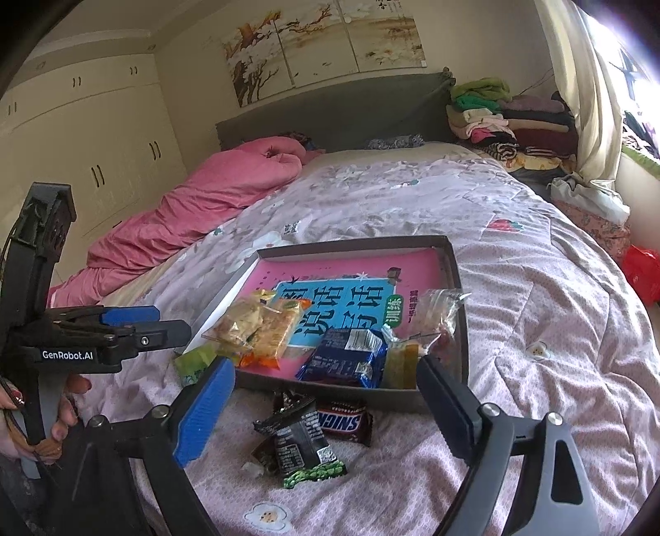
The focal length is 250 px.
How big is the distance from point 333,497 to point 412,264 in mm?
278

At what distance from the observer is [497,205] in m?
0.446

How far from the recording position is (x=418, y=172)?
74.8 cm

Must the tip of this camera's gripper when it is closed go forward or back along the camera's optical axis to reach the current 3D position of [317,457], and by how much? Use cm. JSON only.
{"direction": "forward", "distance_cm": 2.4}

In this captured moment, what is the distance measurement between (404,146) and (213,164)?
1.282 m

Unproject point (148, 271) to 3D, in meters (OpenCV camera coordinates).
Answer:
(-0.576, -0.055, 0.666)

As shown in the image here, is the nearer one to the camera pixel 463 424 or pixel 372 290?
pixel 463 424

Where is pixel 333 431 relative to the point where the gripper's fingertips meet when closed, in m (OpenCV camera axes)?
(0.004, 0.077, 0.049)

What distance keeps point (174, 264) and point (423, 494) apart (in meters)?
0.665

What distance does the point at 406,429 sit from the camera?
6.60 inches

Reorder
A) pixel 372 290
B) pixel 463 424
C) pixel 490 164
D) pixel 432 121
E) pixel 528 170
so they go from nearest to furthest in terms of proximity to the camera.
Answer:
pixel 463 424
pixel 372 290
pixel 490 164
pixel 528 170
pixel 432 121

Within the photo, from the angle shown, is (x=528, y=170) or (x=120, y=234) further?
(x=528, y=170)

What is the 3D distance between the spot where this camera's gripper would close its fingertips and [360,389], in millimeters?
60

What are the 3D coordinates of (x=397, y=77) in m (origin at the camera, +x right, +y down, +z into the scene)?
(0.554, -1.674, 1.433)

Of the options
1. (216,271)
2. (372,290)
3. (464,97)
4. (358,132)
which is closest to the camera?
(372,290)

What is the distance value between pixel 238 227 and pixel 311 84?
195.8cm

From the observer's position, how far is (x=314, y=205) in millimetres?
631

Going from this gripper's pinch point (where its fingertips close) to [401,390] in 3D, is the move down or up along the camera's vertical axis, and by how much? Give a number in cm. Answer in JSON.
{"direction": "down", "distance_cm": 3.4}

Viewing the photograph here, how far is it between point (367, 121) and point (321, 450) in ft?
6.950

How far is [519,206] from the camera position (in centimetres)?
42.3

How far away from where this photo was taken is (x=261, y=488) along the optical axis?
0.149 meters

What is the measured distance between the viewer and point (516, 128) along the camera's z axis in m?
1.016

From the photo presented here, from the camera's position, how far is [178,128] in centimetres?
213.7

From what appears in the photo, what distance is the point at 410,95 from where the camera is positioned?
146.8 centimetres

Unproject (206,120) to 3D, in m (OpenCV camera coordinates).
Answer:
(-1.298, -1.813, 2.055)

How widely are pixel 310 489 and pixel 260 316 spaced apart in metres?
0.175

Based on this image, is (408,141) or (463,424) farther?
(408,141)
